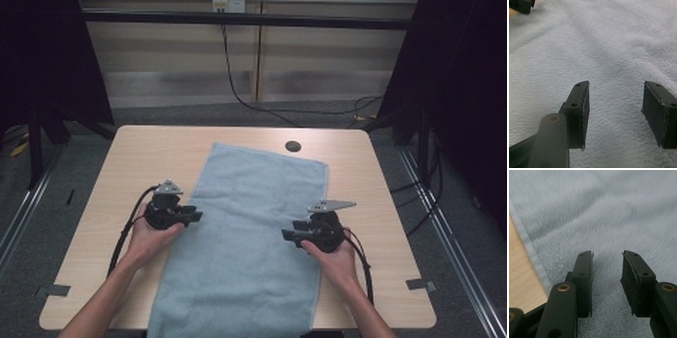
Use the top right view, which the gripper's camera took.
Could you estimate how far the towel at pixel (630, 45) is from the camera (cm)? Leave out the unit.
18.6

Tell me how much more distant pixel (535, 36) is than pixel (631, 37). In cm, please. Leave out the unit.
5.4

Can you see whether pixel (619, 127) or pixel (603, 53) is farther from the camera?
pixel (603, 53)

